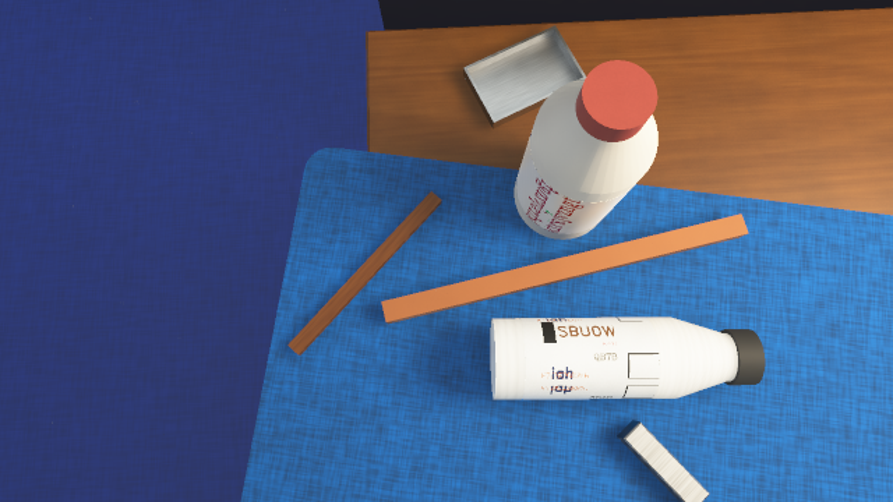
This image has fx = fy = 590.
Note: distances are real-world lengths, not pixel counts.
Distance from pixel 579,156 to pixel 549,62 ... 15 cm
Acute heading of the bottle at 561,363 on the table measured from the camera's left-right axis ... 0 deg
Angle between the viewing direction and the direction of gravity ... 12 deg
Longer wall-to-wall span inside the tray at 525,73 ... 6 cm
